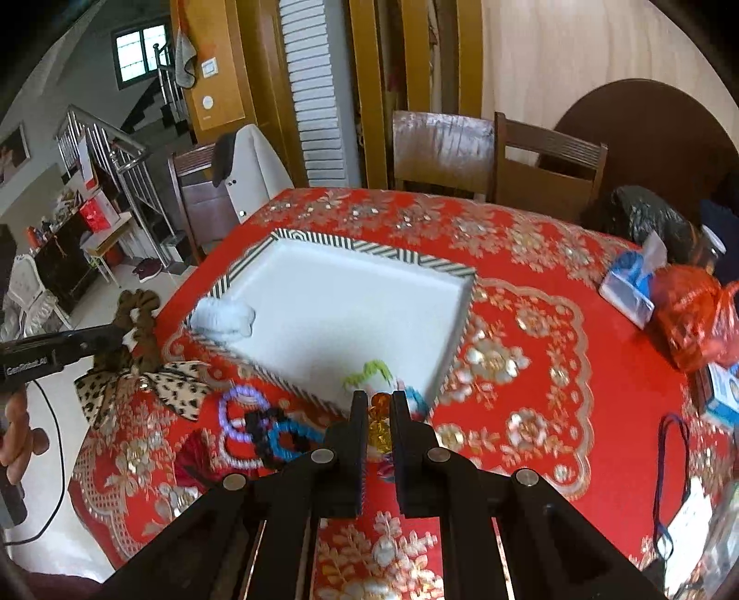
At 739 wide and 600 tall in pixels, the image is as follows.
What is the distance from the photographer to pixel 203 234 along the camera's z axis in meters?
0.93

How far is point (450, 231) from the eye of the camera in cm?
46.2

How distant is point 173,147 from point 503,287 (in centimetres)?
345.7

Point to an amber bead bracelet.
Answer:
[380,423]

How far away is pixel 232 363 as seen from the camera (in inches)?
12.54

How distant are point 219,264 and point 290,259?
14.9cm

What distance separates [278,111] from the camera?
0.83 m

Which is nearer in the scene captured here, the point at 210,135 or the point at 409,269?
the point at 409,269

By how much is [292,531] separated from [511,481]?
5.9 cm

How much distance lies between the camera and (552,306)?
0.34 meters

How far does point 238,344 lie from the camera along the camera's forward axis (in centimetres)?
33.2

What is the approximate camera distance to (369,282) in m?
0.38

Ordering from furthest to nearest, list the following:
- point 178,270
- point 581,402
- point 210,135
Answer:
1. point 178,270
2. point 210,135
3. point 581,402

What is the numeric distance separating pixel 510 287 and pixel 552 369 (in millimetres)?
138

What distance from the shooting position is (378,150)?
925 mm

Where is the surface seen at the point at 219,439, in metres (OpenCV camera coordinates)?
(-0.159, 0.117, 0.250)

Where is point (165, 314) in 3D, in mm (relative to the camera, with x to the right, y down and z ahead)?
(-349, -23, 389)

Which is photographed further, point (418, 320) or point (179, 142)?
point (179, 142)
